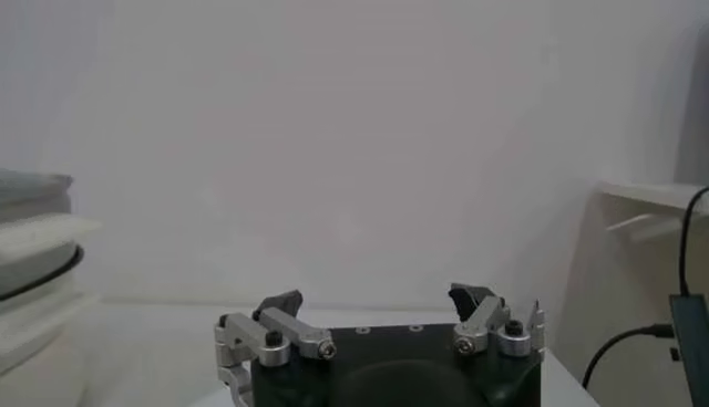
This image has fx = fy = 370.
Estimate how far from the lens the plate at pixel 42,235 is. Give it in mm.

252 mm

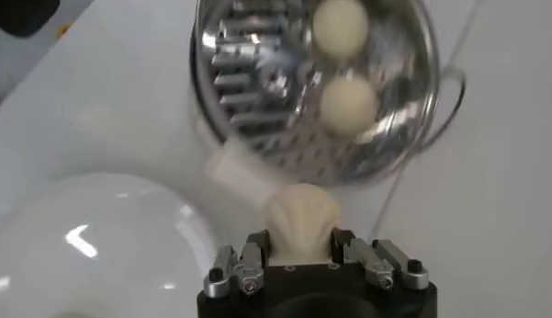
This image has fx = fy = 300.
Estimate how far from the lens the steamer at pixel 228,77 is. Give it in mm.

359 mm

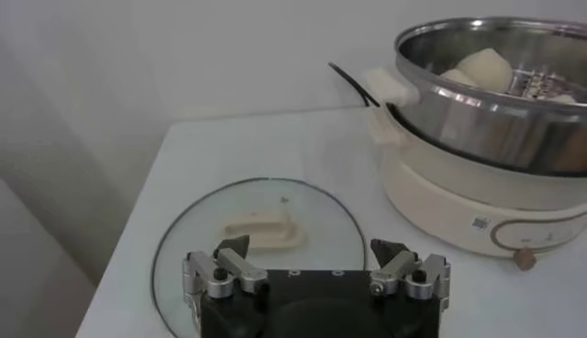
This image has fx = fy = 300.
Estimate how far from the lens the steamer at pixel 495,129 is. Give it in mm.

293 mm

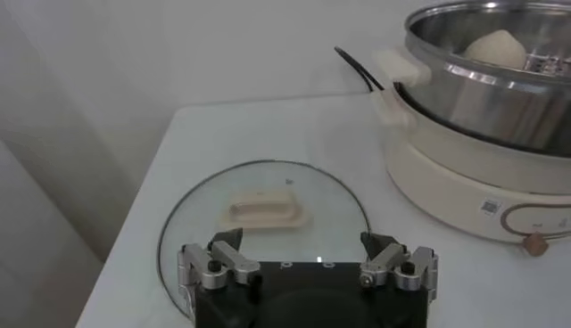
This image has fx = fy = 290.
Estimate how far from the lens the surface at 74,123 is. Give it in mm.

660 mm

